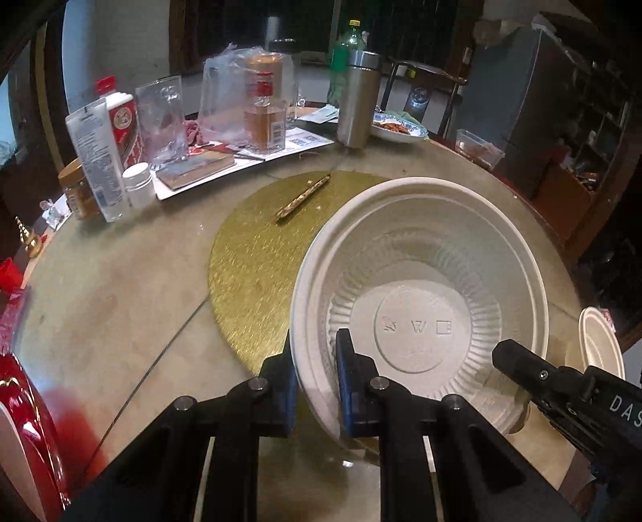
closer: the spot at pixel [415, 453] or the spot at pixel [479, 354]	spot at pixel [415, 453]
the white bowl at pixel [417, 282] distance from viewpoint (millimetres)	147
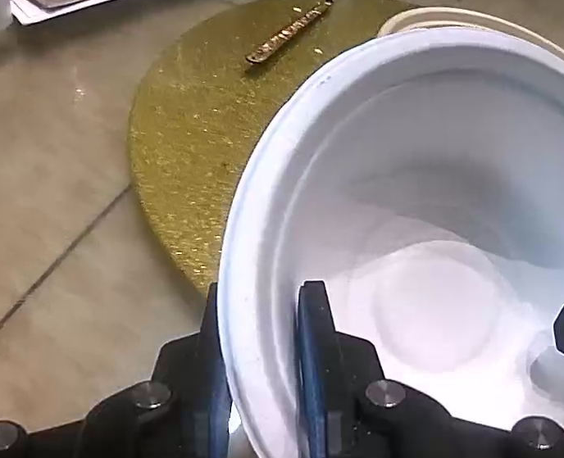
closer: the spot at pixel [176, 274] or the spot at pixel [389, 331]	spot at pixel [389, 331]
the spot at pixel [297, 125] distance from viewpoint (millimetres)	106
